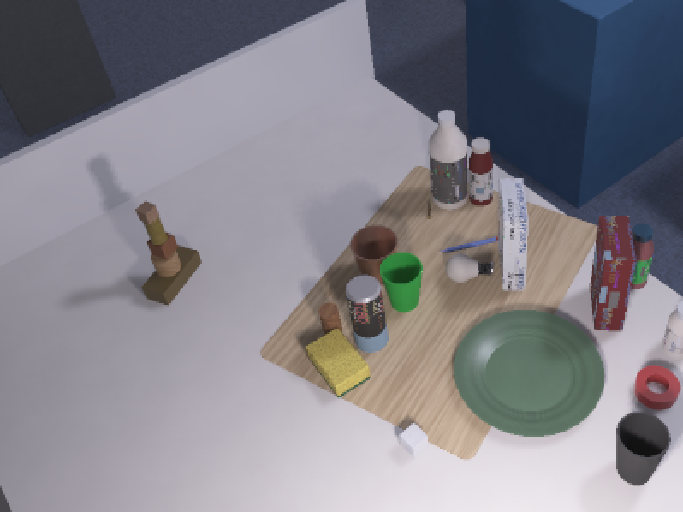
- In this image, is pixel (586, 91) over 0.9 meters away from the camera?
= Yes.
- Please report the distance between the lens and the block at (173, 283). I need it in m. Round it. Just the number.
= 1.4
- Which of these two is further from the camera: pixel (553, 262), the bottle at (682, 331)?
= pixel (553, 262)
